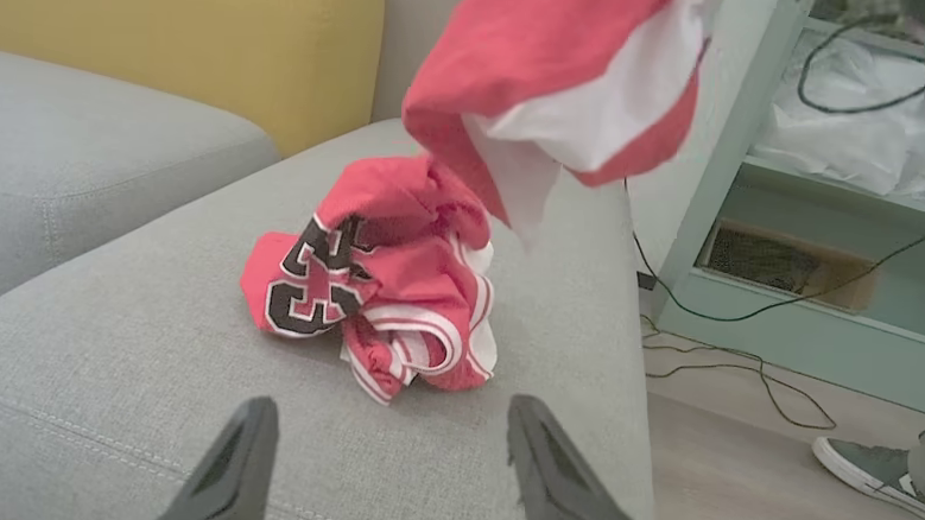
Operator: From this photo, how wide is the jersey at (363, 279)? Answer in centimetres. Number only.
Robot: 18.3
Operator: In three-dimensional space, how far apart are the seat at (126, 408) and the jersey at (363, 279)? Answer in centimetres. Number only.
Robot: 17.7
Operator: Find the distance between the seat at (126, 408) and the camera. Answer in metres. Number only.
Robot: 0.381
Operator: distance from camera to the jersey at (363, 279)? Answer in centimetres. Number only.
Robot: 37.8
